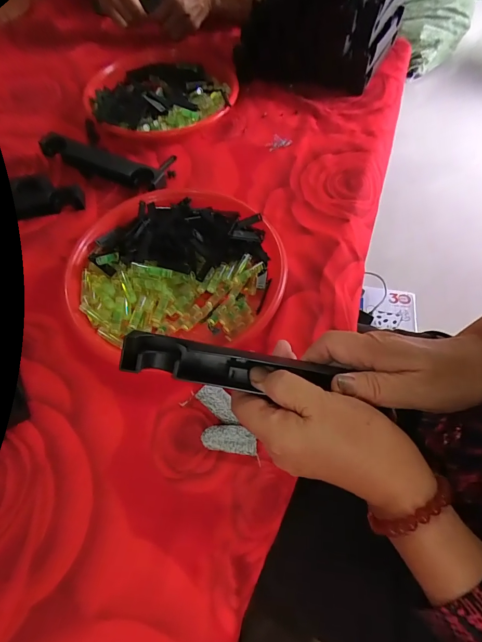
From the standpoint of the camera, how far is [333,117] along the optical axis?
59.5 centimetres

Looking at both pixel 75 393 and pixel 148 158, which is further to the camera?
pixel 148 158

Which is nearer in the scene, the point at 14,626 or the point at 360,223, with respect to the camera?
the point at 14,626

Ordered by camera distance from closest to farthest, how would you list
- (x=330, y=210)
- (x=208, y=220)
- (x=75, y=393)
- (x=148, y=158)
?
(x=75, y=393)
(x=208, y=220)
(x=330, y=210)
(x=148, y=158)

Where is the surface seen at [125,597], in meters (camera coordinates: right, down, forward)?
(-0.097, 0.232, 0.303)

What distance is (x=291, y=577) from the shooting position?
0.403 meters

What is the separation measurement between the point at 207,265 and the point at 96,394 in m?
0.186

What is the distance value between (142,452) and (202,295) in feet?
0.597

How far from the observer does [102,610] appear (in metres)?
0.300

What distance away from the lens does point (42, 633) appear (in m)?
0.292

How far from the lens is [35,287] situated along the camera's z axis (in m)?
0.447

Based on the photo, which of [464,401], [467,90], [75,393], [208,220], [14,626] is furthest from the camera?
[467,90]

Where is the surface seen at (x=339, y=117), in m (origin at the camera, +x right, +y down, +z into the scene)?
(0.163, -0.338, 0.597)

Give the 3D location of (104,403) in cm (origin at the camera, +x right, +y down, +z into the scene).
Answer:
(-14.1, 8.5, 37.2)

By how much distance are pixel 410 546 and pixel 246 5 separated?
0.873 metres

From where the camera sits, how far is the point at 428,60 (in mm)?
1794

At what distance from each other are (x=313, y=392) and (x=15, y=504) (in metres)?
0.300

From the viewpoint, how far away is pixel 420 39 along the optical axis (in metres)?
1.752

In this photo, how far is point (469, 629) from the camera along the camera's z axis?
0.644 ft

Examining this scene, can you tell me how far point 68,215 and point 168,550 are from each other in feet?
1.397

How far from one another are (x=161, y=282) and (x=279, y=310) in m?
0.139

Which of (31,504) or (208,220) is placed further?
(208,220)

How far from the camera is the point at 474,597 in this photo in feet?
0.647
